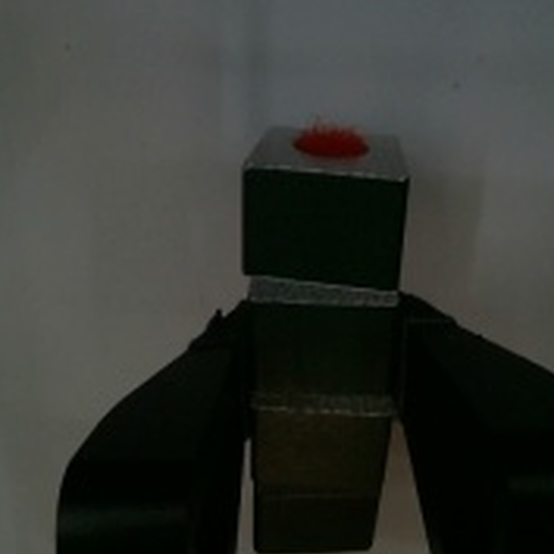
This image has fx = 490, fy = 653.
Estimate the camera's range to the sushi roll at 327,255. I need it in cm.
11.8 cm or so.
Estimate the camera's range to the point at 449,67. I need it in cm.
15.3 cm or so.
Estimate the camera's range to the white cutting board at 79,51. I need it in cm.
17.1 cm or so.
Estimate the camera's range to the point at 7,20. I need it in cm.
17.3 cm or so.
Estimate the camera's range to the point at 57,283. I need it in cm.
19.7 cm or so.
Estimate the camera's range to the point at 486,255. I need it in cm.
16.6 cm or so.
